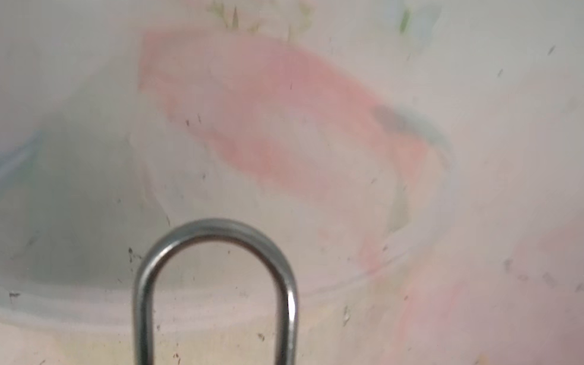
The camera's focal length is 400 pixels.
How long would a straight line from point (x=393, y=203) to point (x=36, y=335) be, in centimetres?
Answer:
That's roughly 19.3 centimetres.
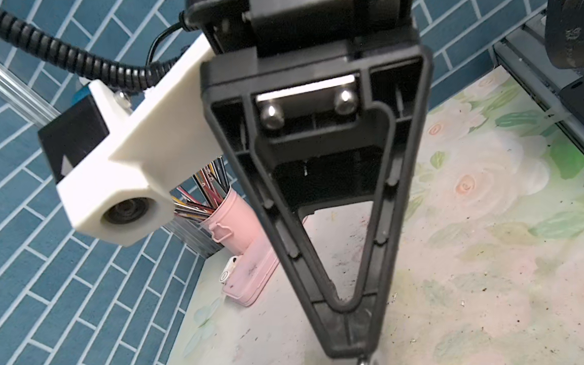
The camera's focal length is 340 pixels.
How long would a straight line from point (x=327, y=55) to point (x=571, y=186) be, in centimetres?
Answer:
That's roughly 34.2 centimetres.
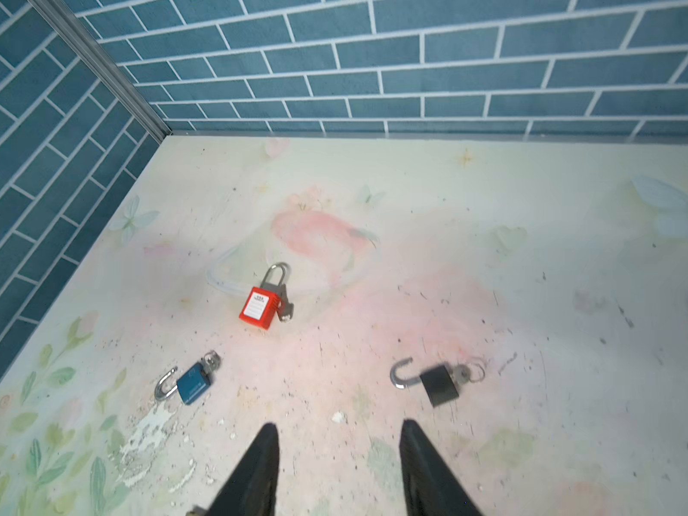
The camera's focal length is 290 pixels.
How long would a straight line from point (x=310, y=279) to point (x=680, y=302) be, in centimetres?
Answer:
That's roughly 39.5 centimetres.
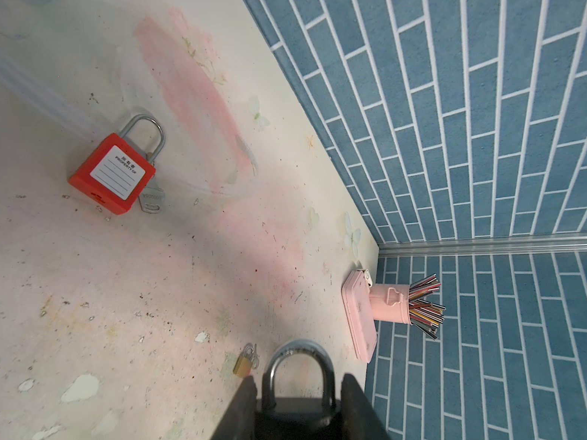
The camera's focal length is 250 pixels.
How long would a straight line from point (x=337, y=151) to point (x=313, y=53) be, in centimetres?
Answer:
That's roughly 19.8 centimetres.
